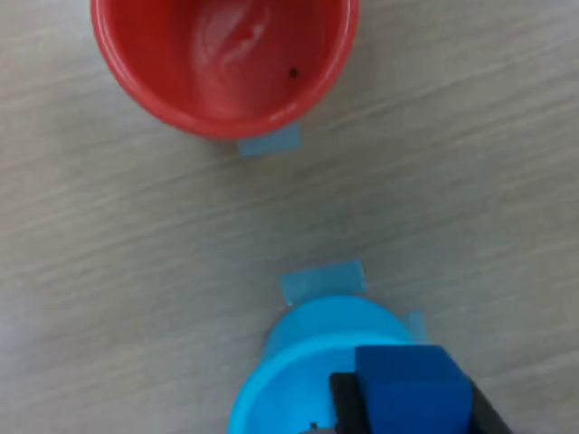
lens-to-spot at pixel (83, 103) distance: 27.9 centimetres.
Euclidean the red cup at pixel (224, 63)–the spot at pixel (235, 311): 12.8 centimetres.
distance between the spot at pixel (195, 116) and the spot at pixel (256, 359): 15.0 centimetres.
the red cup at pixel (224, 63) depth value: 26.8 centimetres.
